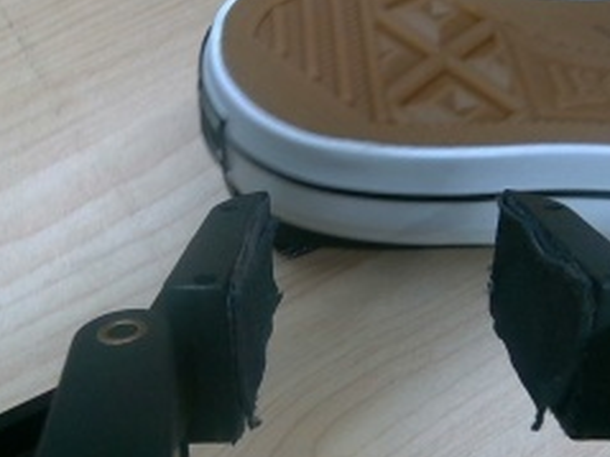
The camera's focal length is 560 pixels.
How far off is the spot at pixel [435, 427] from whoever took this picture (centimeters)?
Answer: approximately 17.1 centimeters
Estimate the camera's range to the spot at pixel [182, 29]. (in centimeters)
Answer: approximately 21.6 centimeters
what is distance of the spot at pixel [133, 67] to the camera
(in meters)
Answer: approximately 0.211 meters
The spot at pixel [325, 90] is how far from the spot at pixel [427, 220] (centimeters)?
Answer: approximately 4.1 centimeters
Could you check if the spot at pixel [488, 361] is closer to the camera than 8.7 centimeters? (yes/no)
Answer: no
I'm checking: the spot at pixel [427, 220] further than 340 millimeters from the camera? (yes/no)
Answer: no
